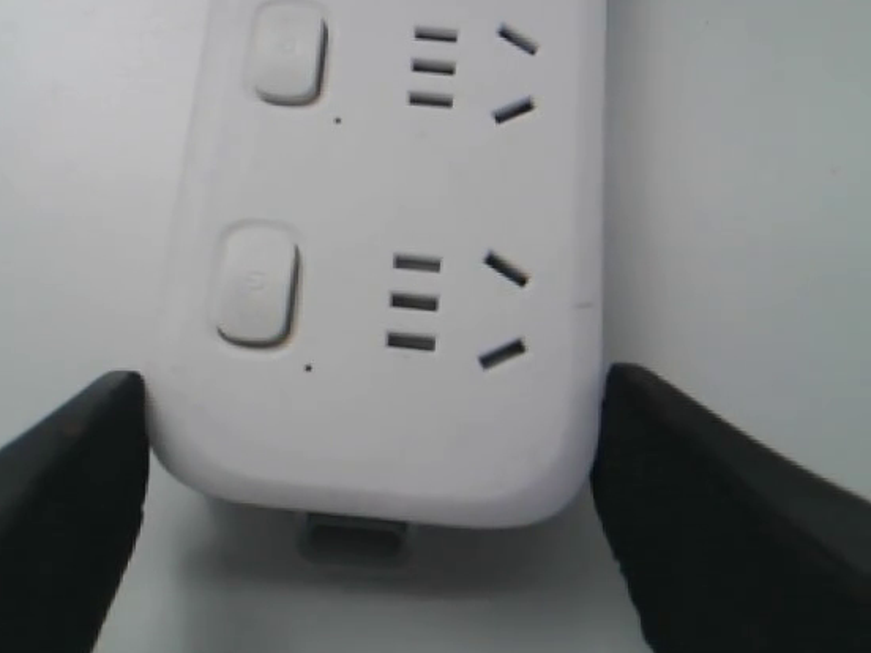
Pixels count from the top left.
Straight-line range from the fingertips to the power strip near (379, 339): 1.0 inches.
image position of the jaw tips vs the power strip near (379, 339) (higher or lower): Lower.
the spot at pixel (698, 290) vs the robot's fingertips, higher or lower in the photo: Higher.
